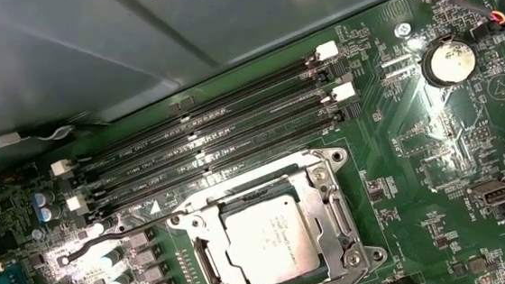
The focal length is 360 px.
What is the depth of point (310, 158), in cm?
18.3
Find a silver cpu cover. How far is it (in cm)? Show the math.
Location: (274, 224)
Edge pixels: (201, 267), (348, 209)
Apparent size = sqrt((348 - 201)**2 + (267 - 209)**2) = 158 px
Actual size ~ 8.3 cm
Depth = focal length * actual size / apparent size = 360 * 8.3 / 158 = 18.9 cm
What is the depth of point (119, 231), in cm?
20.3
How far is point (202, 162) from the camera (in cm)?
19.2
